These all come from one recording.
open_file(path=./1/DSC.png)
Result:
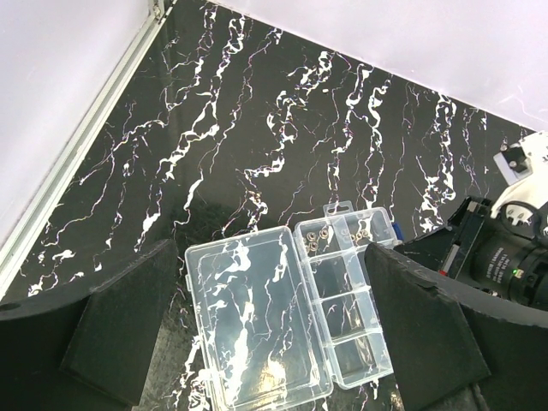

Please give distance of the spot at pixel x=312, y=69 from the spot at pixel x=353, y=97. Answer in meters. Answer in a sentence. Going straight from the spot at pixel x=312, y=69 to the spot at pixel x=353, y=97 covers 0.09 meters.
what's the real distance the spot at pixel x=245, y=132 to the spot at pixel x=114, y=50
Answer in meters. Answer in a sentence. As the crow flies, the spot at pixel x=245, y=132 to the spot at pixel x=114, y=50 is 0.22 meters.
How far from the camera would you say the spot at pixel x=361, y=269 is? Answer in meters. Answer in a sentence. Looking through the camera, the spot at pixel x=361, y=269 is about 0.46 meters away.
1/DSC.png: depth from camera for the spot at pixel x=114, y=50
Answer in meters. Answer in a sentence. In camera coordinates, the spot at pixel x=114, y=50 has a depth of 0.48 meters.
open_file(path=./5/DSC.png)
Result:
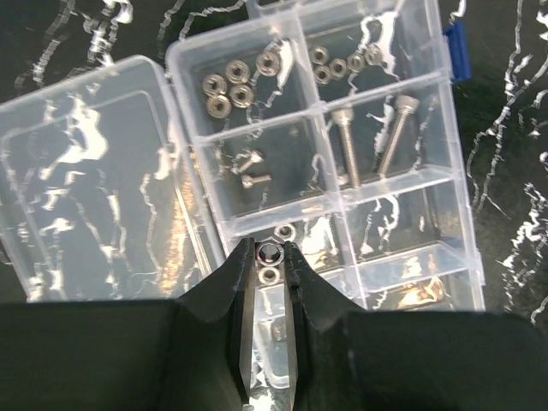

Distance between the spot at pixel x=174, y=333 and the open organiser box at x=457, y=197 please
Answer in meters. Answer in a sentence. Measured in 3D, the distance from the spot at pixel x=174, y=333 to the open organiser box at x=457, y=197 is 0.17 meters.
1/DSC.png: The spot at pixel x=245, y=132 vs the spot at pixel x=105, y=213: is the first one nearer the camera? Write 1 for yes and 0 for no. 0
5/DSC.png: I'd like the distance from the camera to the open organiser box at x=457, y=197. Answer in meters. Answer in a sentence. The estimated depth of the open organiser box at x=457, y=197 from the camera is 0.18 meters.
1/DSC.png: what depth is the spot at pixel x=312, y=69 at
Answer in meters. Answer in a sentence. Relative to the camera, the spot at pixel x=312, y=69 sits at a depth of 0.57 meters.
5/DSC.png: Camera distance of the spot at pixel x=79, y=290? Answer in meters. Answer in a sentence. The scene depth at the spot at pixel x=79, y=290 is 0.23 meters.
